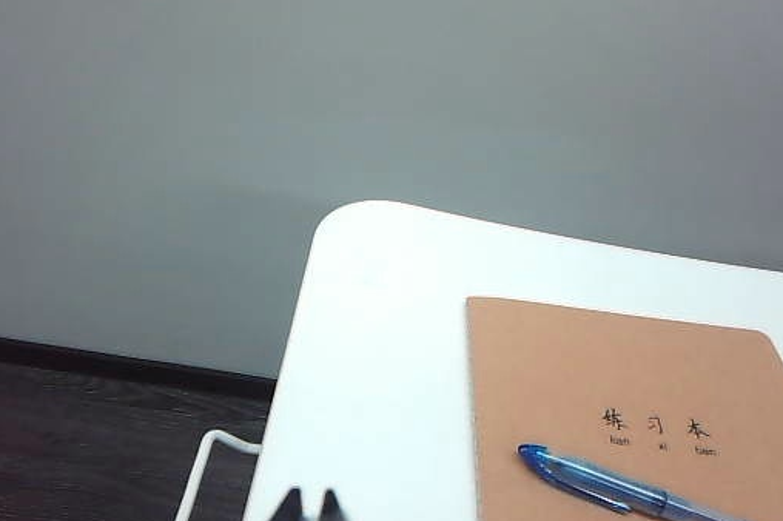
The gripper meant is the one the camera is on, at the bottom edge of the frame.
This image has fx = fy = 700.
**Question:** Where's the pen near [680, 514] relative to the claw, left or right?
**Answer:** Hmm, right.

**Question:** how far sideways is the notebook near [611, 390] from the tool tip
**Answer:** Maybe 131 millimetres to the right.

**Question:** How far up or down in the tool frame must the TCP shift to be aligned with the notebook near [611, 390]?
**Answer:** You'd move 173 millimetres down.

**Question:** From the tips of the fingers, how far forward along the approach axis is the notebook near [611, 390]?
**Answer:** Close to 222 millimetres.

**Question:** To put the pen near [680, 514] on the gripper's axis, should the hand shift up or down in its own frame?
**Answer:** Move down.

